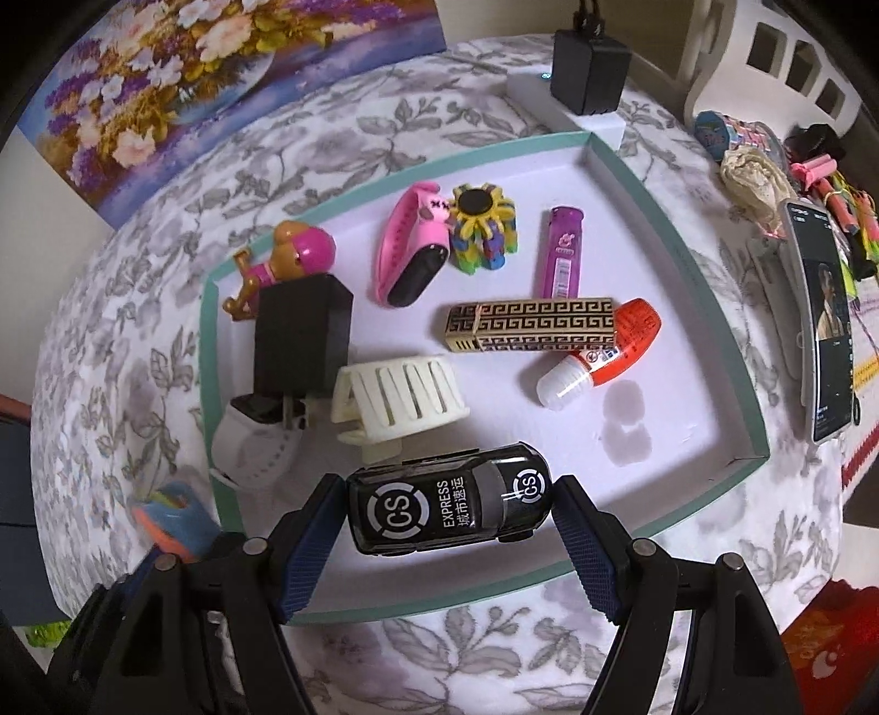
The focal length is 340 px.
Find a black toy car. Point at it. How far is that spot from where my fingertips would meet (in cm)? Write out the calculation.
Where the fingertips would meet: at (448, 480), depth: about 12.9 cm
Black toy car: at (462, 498), depth: about 9.9 cm
Ahead = object depth - fingertip depth = 9.9 - 12.9 = -3.0 cm
Right of the fingertips: about 0.4 cm
Down from the fingertips: about -0.3 cm
Straight-line distance = sqrt(ahead^2 + right^2 + down^2) = sqrt((-3.0)^2 + 0.4^2 + (-0.3)^2) = 3.0 cm
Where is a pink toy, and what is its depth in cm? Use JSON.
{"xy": [413, 252], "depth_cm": 14.4}
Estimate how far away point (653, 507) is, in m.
0.14
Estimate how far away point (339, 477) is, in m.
0.11
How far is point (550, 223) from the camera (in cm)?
17.8
